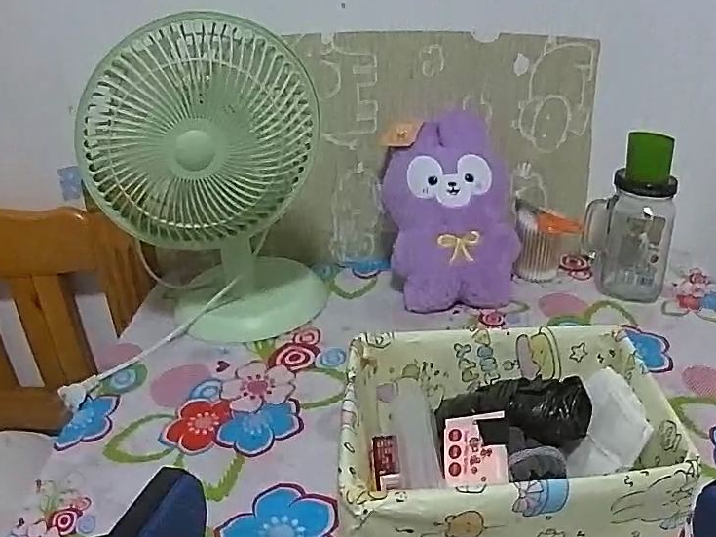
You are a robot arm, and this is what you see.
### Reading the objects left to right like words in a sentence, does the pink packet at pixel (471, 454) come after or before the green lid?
Before.

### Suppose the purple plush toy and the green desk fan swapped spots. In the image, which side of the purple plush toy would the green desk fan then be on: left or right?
Right.

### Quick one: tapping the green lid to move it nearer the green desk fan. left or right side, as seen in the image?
Right.

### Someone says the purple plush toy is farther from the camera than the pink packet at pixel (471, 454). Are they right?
Yes.

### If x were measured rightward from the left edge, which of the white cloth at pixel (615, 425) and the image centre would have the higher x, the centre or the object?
The object.

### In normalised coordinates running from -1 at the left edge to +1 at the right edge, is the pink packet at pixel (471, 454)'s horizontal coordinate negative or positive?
Positive.

